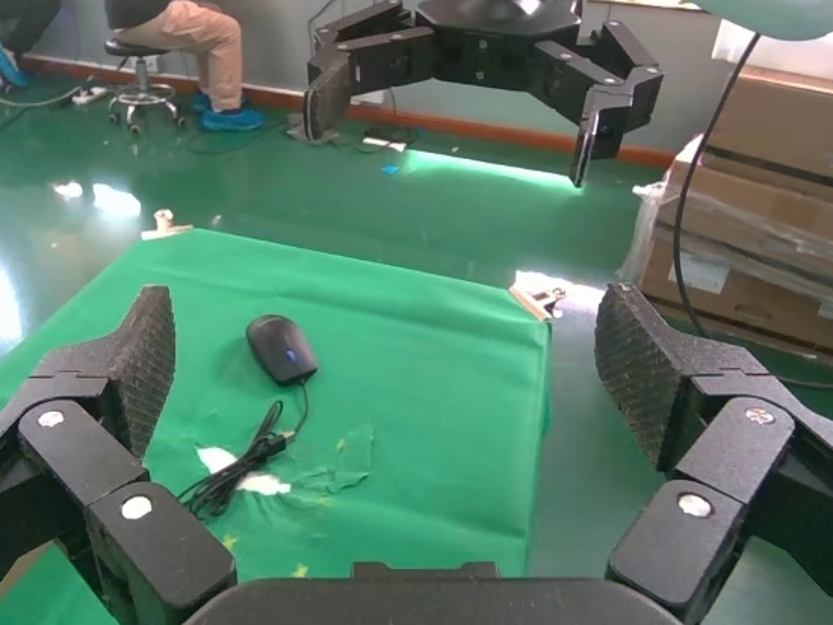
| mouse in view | 1 |
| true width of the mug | Mug not found |
